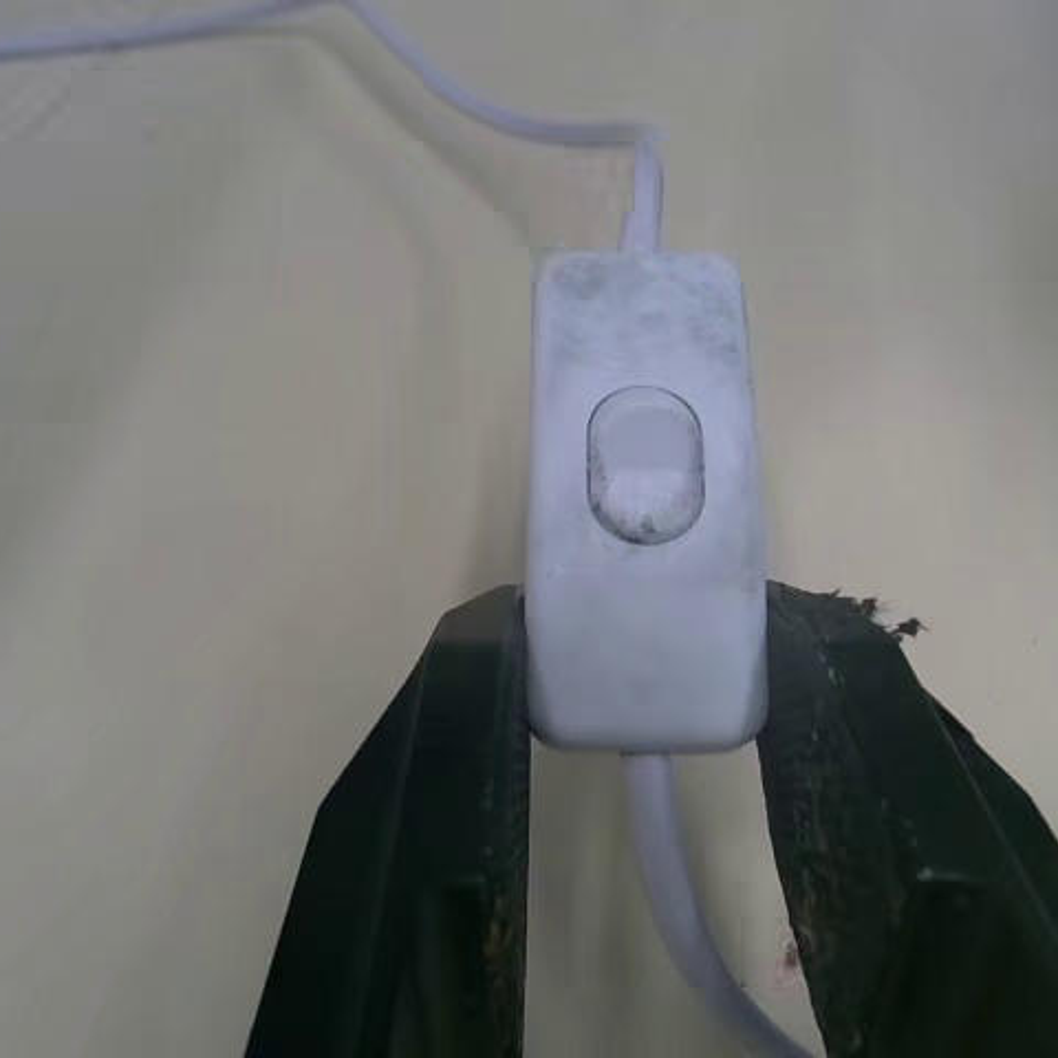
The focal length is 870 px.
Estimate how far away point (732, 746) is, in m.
0.080
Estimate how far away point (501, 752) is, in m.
0.067
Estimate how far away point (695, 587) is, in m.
0.081
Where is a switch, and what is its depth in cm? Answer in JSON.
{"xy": [646, 525], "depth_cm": 8.2}
